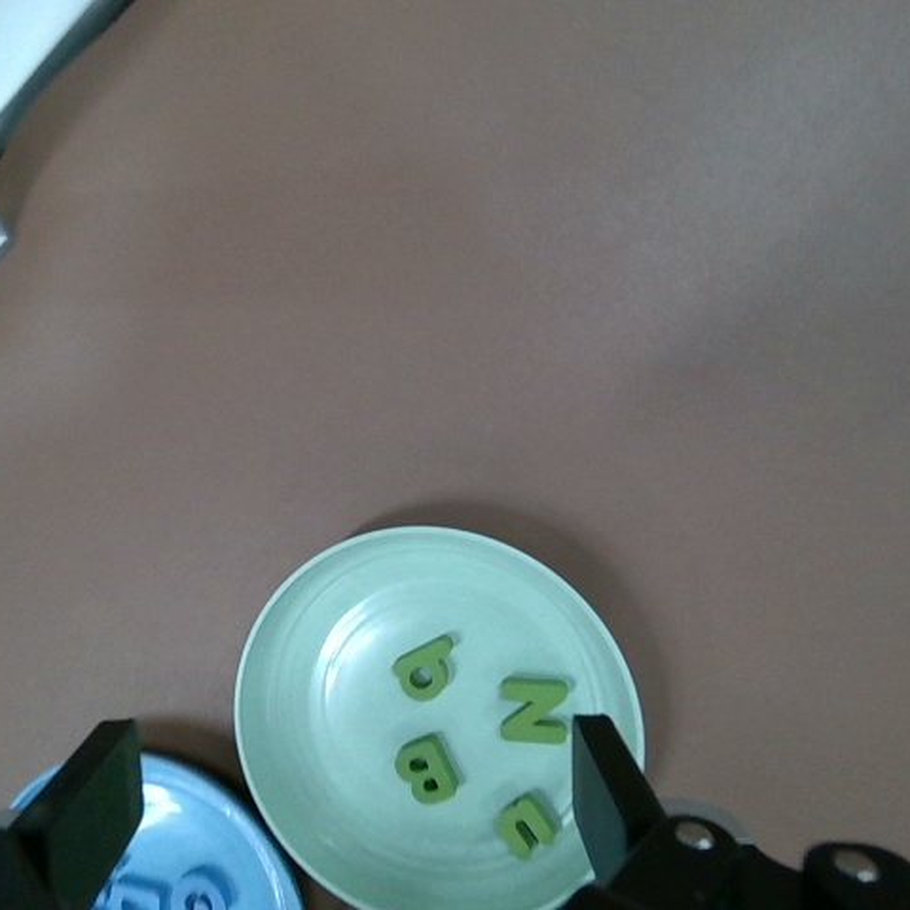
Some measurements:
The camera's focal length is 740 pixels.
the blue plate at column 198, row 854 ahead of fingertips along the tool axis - 22.2 centimeters
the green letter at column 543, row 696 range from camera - 35.1 centimeters
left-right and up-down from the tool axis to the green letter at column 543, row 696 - Right by 7.8 centimeters and down by 7.6 centimeters
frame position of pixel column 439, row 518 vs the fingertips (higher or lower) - Higher
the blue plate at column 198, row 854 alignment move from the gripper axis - Left by 10.3 centimeters and down by 18.7 centimeters
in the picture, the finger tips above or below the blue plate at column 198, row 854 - Above
